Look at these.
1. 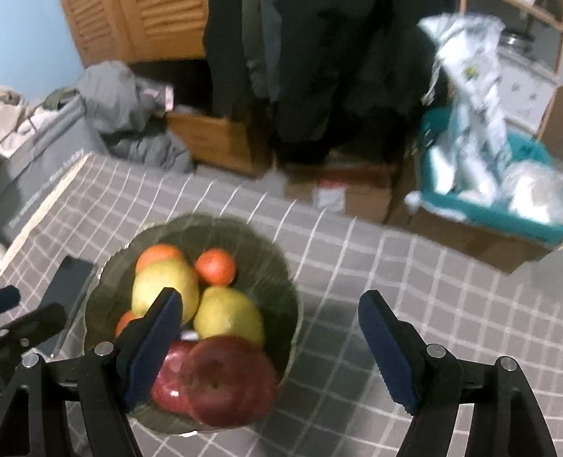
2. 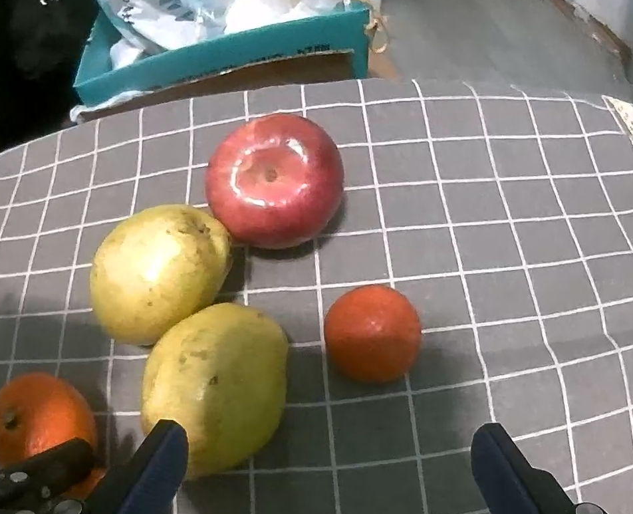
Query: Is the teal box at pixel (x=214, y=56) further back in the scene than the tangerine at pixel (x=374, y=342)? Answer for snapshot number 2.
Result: yes
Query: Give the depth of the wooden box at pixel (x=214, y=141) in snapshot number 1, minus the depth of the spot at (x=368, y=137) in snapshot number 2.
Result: 0.577 m
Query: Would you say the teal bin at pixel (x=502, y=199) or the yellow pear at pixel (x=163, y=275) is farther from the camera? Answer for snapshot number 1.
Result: the teal bin
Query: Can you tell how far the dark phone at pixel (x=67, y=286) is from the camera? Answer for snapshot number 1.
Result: approximately 0.316 m
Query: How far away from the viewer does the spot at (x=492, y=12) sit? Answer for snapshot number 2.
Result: approximately 1.166 m
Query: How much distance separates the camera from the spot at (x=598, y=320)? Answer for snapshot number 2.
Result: approximately 0.195 m
